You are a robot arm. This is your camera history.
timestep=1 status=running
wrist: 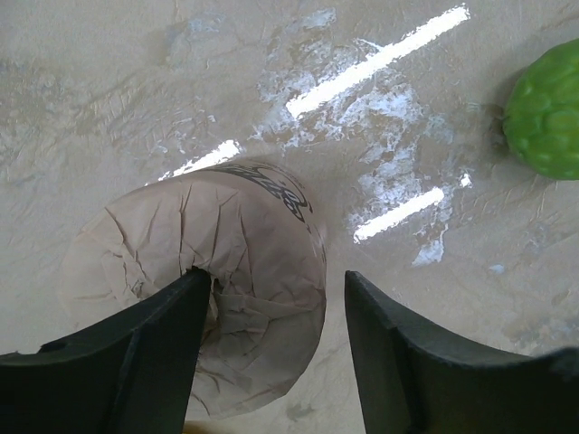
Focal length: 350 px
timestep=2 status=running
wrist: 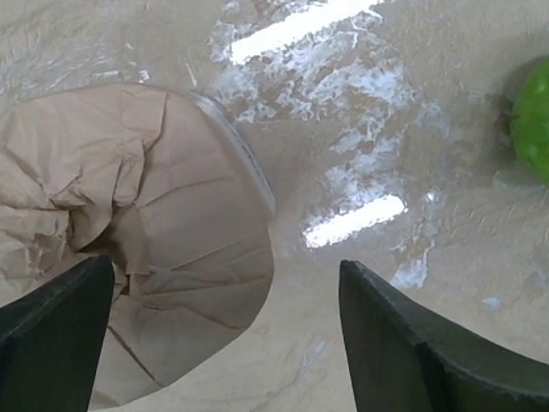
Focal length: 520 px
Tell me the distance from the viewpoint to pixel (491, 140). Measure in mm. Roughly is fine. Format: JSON {"value_mm": 266}
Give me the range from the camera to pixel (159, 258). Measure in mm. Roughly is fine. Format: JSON {"value_mm": 150}
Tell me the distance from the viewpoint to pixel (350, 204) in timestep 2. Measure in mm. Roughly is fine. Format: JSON {"value_mm": 271}
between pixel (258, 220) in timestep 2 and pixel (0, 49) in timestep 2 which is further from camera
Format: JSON {"value": "pixel (0, 49) in timestep 2"}
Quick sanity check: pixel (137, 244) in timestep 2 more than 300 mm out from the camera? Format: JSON {"value": false}
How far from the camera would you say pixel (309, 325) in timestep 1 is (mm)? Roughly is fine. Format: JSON {"value_mm": 135}
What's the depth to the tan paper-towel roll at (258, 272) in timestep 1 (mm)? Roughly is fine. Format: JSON {"value_mm": 132}
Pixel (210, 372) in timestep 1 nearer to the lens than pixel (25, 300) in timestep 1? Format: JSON {"value": true}
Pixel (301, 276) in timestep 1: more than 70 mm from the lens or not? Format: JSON {"value": true}
